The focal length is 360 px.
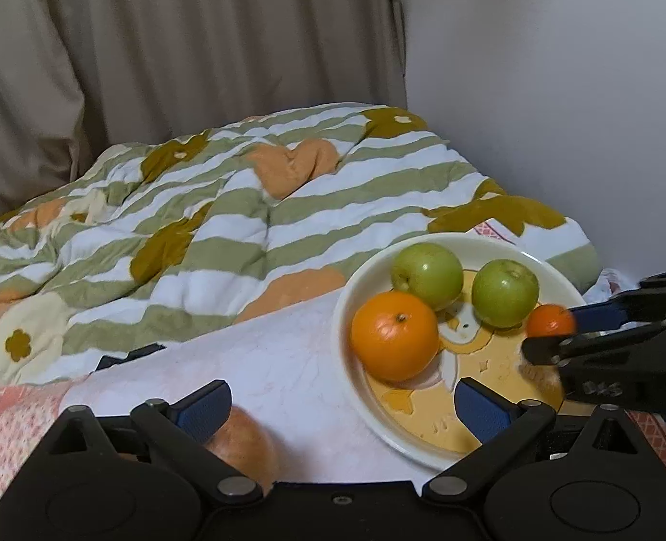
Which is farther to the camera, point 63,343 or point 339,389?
point 63,343

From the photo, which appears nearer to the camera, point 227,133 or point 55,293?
point 55,293

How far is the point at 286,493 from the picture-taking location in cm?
5.8

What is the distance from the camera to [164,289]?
20.85 inches

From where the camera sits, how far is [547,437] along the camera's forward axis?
79mm

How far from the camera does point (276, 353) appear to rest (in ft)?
0.88

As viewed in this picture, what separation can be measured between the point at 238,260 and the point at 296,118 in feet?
2.23

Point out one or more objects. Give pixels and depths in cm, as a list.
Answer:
- brownish fruit (243, 445): 16.5 cm
- white cloth (286, 366): 26.0 cm

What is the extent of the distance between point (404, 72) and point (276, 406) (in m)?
1.27

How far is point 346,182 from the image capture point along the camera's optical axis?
2.536 ft

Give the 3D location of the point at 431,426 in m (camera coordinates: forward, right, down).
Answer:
(0.211, 0.064, 0.100)

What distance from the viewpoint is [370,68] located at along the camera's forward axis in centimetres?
123.8

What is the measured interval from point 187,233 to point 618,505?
2.308 feet

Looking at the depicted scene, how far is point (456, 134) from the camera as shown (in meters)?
1.03

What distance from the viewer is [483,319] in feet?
0.83

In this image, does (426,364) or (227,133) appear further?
(227,133)

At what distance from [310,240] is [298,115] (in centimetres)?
63.5

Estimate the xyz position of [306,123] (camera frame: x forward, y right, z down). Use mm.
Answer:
(1026, -82, -448)
